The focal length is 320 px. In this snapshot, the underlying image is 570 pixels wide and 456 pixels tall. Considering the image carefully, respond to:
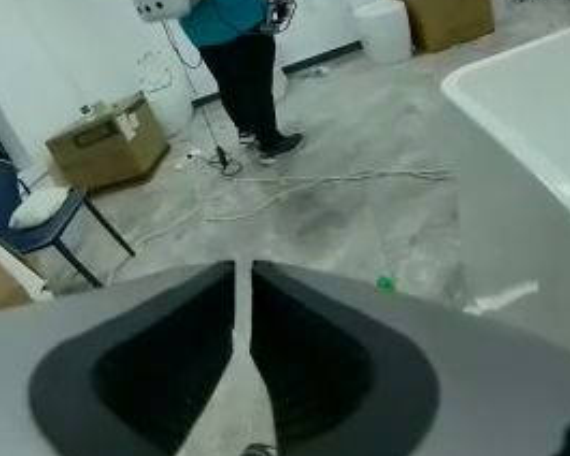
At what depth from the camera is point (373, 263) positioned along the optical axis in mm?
1117

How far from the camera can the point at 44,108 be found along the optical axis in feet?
7.070

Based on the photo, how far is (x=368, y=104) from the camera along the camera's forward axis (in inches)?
75.77

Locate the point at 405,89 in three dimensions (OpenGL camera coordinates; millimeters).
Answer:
(789, 828, -1900)

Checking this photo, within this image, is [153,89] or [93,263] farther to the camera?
[153,89]

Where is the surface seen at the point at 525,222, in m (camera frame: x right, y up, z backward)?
(0.344, -0.014, -0.438)

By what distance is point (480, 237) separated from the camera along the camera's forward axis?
27.00 inches

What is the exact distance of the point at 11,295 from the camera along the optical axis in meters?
0.830

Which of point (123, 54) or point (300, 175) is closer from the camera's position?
point (300, 175)

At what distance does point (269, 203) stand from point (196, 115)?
196.2cm

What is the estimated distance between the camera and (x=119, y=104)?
6.728 feet

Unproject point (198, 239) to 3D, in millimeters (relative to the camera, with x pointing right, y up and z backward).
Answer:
(-393, -65, -1525)

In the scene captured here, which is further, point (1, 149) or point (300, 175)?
point (1, 149)

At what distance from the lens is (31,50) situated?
197.2 centimetres

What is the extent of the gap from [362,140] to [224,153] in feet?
2.931

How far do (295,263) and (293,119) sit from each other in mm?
1257

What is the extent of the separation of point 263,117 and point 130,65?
2.209 metres

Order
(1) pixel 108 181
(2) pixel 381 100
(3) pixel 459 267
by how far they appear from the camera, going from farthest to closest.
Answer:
(1) pixel 108 181, (2) pixel 381 100, (3) pixel 459 267

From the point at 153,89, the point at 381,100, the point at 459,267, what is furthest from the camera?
the point at 153,89

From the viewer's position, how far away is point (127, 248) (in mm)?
1557

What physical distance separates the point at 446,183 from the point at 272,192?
0.784 meters

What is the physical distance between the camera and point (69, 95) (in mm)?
2414

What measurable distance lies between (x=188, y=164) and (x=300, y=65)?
161.8 centimetres
